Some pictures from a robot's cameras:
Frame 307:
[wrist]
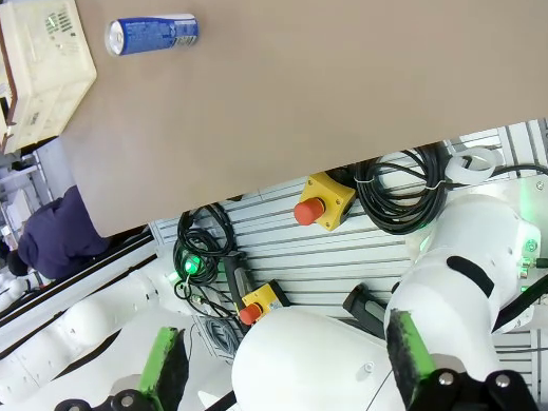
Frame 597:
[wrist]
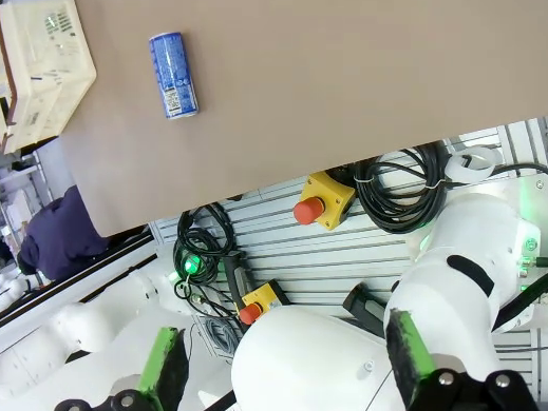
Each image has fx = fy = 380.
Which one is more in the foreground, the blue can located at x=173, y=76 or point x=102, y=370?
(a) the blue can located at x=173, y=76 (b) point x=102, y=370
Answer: (a)
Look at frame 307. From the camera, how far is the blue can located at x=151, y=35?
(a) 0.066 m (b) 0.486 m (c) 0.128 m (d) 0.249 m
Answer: (b)
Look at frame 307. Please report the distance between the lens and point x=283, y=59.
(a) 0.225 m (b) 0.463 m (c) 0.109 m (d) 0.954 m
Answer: (b)
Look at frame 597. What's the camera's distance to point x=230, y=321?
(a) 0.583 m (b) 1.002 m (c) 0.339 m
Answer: (b)
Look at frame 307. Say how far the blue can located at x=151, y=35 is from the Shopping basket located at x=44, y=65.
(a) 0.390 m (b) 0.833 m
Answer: (a)
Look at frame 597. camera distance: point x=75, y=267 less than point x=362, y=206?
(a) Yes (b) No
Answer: (b)
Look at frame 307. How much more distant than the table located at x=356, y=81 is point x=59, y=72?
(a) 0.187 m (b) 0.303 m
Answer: (b)
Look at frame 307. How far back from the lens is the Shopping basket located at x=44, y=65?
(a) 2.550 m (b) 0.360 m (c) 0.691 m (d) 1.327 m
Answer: (c)
